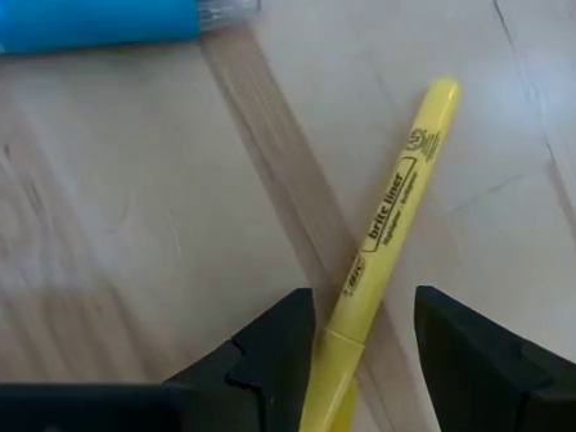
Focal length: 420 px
Relative to my gripper, is the blue pen at (66, 19) on the left or the right? Answer in a sentence.
Answer:
The answer is left.
In the camera on the hand, the blue pen at (66, 19) is how much up or down from the gripper center line? Round it. Tell me briefly.
Answer:
7 cm up in the wrist view.
The yellow highlighter at (391, 211) closer than 4 cm to the fingertips? Yes or no?
Answer:
yes
